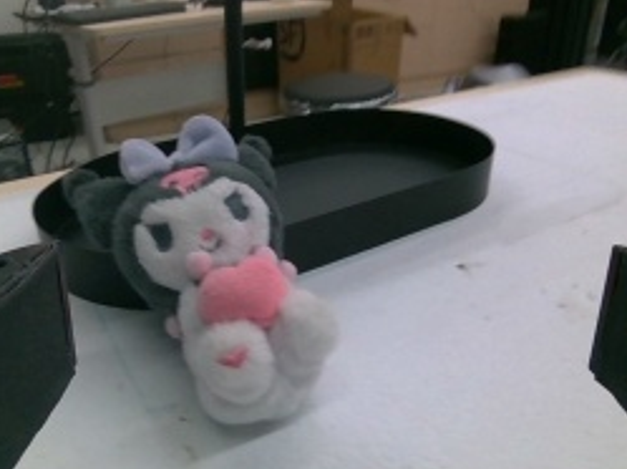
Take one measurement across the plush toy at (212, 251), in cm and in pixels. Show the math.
Actual size ≈ 11.7 cm
Edge pixels: (152, 145), (300, 406)
Apparent size = sqrt((300 - 152)^2 + (406 - 145)^2) = 300 px
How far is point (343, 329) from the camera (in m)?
0.239
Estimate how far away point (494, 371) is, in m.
0.212
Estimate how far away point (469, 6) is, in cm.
315.9
